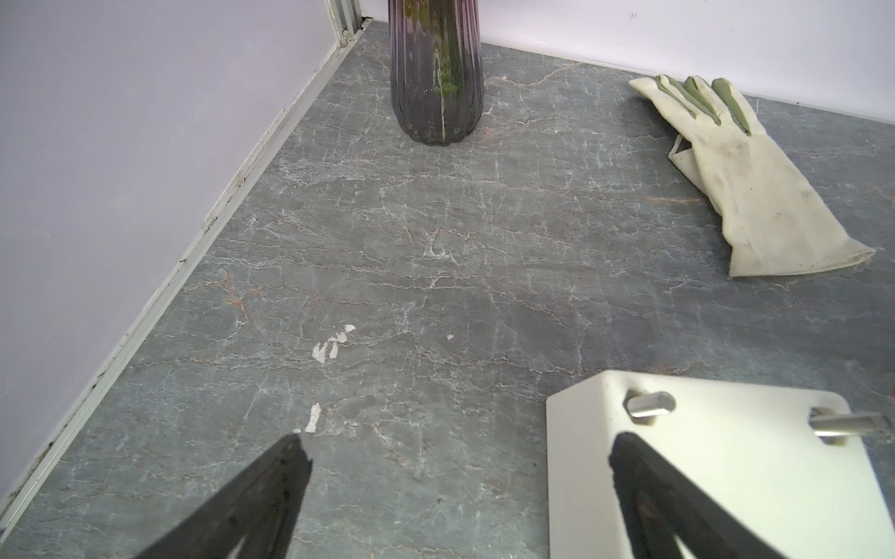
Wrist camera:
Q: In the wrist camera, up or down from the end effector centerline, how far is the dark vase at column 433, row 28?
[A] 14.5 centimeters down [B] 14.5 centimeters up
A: [B]
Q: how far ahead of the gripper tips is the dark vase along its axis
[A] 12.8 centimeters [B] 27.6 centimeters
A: [B]
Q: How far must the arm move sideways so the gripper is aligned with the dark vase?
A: 1.5 centimeters to the left
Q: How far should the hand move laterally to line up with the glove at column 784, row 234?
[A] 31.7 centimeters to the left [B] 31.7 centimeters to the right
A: [B]
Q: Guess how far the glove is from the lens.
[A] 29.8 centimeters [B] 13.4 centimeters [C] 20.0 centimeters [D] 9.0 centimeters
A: [A]
